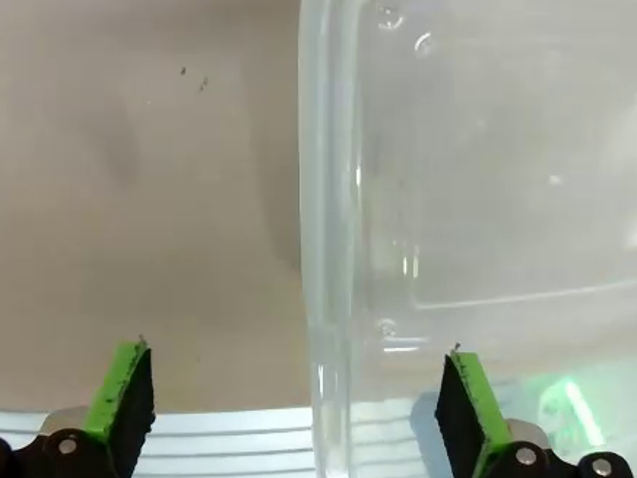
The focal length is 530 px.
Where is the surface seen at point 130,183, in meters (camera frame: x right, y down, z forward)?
(-0.068, -0.020, 0.183)

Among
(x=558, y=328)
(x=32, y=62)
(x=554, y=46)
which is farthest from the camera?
(x=558, y=328)

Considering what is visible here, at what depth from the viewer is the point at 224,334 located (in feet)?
0.716

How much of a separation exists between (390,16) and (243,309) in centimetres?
12.6

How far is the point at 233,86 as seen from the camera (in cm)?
17.2

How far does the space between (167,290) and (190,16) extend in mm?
106

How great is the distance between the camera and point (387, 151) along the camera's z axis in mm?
190

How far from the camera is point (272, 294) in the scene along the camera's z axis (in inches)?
8.34

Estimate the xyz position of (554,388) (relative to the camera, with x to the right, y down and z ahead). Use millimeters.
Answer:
(216, 134, 437)

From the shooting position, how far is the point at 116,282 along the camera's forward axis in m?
0.201

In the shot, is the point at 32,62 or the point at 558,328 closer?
the point at 32,62

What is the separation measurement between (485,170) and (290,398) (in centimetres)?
13.4

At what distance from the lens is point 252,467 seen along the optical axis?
0.471m

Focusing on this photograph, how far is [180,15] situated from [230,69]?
2.5 centimetres

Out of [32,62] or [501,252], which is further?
[501,252]

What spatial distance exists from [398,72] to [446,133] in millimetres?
30

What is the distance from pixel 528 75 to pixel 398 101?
5.2cm

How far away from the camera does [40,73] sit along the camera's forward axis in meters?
0.159

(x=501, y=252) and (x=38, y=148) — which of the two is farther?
(x=501, y=252)

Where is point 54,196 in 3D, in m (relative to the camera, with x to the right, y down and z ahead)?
(-0.098, -0.016, 0.181)

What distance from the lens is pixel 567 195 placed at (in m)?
0.208

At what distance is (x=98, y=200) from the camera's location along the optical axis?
0.604ft

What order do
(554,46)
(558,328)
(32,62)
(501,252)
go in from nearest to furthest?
(32,62) → (554,46) → (501,252) → (558,328)
